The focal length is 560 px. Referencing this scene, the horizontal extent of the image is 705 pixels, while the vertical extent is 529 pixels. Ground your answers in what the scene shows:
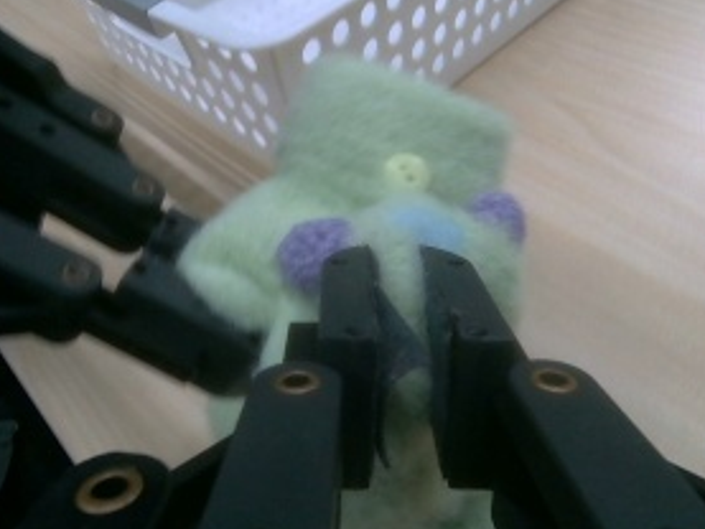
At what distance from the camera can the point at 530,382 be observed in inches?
2.74

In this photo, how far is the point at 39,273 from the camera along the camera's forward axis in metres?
0.10

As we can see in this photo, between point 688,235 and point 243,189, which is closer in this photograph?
point 688,235

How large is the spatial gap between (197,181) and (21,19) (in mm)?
247

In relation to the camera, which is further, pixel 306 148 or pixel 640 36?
pixel 640 36

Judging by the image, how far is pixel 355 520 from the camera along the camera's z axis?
3.82 inches

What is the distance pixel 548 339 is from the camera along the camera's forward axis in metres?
0.20

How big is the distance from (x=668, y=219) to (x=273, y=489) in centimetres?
22.1

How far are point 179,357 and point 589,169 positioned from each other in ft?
0.68

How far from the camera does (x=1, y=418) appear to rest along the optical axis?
0.29 meters

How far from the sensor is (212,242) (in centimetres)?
10.6

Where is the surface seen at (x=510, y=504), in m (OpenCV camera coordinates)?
(0.020, 0.030, 0.071)

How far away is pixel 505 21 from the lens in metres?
0.29

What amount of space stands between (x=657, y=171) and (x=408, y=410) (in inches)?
7.97

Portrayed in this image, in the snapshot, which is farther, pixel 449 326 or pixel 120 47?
pixel 120 47

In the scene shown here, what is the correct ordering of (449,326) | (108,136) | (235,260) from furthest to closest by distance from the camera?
(108,136) > (235,260) > (449,326)

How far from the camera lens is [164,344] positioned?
97mm

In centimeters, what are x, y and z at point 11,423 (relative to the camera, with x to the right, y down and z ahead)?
(-17.7, 8.2, 28.2)

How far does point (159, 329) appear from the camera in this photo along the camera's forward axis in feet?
0.32

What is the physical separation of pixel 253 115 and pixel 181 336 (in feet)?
0.52

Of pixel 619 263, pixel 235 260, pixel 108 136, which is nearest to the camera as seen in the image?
pixel 235 260

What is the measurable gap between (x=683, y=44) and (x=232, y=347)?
301mm

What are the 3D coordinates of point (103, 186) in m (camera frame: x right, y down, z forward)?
(-0.058, -0.018, 0.128)
